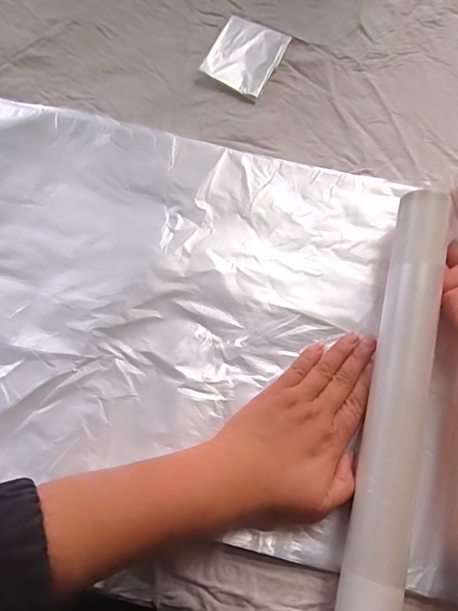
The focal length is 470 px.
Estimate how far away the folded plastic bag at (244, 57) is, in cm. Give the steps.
Endpoints: (264, 25), (229, 88)
Actual span ≈ 7.2 cm
Apparent span = sqrt((264 - 229)^2 + (88 - 25)^2) = 72 px
Distance from the camera = focal length * actual span / apparent span = 470 * 7.2 / 72 = 47.0 cm
